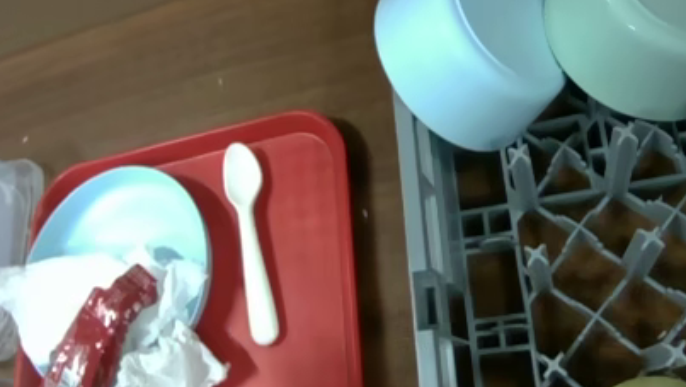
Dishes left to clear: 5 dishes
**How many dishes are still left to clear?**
There are 5 dishes left to clear.

**From this vantage point, how far off is the blue bowl at (465, 41) (m)? No need to be exact. Digits only.**
0.27

**Which is the far one, point (31, 290) or the mint bowl at (659, 9)?**
point (31, 290)

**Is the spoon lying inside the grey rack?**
No, it's on the tray.

**Need the farther of the pale-blue plate at (123, 213) and point (419, 108) from the camera.**
pale-blue plate at (123, 213)

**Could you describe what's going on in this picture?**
A red tray on a brown wooden surface holds a pale-blue plate with crumpled white tissue and a shiny red wrapper, next to a white spoon. To the right is a grey plastic rack with a pale-blue bowl and a pale-green bowl at its top end.

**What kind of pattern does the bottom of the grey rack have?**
It has an open lattice of crisscrossing bars with upright pegs.

